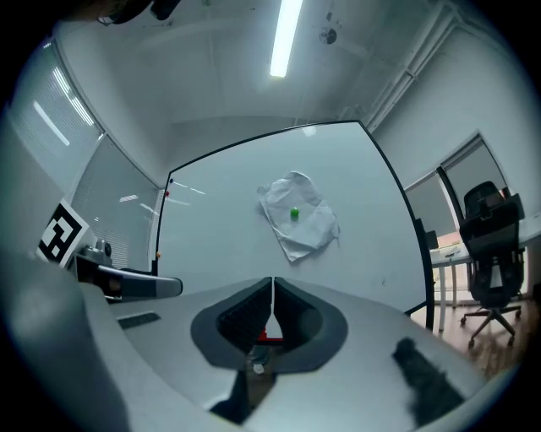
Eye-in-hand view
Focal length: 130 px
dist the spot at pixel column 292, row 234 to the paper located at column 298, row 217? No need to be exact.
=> 7 cm
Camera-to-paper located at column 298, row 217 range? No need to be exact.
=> 44 cm
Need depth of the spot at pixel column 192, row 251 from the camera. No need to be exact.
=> 49 cm
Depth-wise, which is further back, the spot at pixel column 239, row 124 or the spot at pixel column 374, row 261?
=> The spot at pixel column 239, row 124
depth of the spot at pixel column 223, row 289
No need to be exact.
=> 42 cm
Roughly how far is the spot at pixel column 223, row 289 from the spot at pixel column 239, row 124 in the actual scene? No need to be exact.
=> 246 cm
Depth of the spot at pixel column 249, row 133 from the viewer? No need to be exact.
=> 206 cm
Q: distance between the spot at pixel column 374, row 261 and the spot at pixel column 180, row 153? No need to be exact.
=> 257 cm
